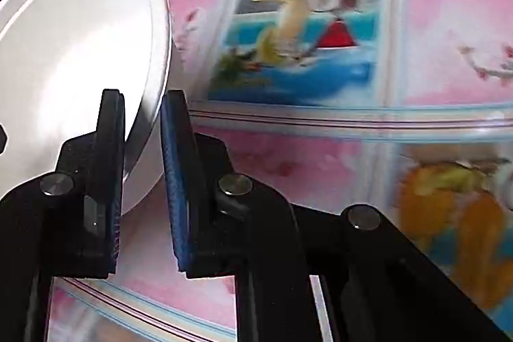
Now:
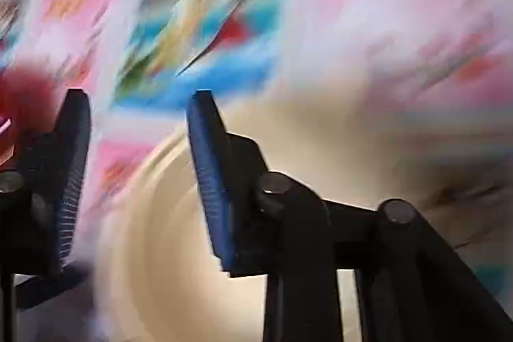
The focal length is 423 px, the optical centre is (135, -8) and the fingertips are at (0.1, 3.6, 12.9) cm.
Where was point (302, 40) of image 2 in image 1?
[398, 46]
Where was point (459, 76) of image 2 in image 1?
out of view
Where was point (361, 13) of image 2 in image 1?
[448, 26]
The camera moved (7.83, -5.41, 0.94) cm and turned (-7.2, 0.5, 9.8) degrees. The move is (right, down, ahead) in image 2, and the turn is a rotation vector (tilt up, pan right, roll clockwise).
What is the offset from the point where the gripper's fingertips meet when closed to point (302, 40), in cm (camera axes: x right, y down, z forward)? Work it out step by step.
In image 1: (398, 46)
Lens distortion: noticeable, but triangulation still works here
Without the rotation = (398, 46) rotated by (7.2, -0.5, -9.8) degrees = (393, -52)
Disparity in y = -52 − 40 = -92 px
Pixels from centre = -52 − (-8) = -44 px
Depth = (focal length × move down − pixels from centre × move ahead) ÷ disparity = (423 × (-5.41) − (-44) × 0.94) ÷ (-92) = (-2288.43 − (-41.36)) ÷ (-92) = -2247.07 ÷ (-92) = 24.4 cm
Right of the camera ≈ 10.2 cm
Down from the camera ≈ 3.0 cm
From the fingertips = (right, down, depth) − fingertips = (10.2, 3.0, 24.4) − (0.1, 3.6, 12.9) = (10.1, -0.6, 11.5) cm
Would closing now pinch that exact spot? no
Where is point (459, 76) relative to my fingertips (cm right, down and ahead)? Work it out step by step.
In image 1: out of view, so can't triangulate
Depth by eye ≈ 16.3 cm
Right of the camera ≈ 16.3 cm
Down from the camera ≈ 4.2 cm
From the fingertips = (right, down, depth) − fingertips = (16.3, 4.2, 16.3) − (0.1, 3.6, 12.9) = (16.2, 0.6, 3.4) cm
Would closing now pinch that exact spot? no
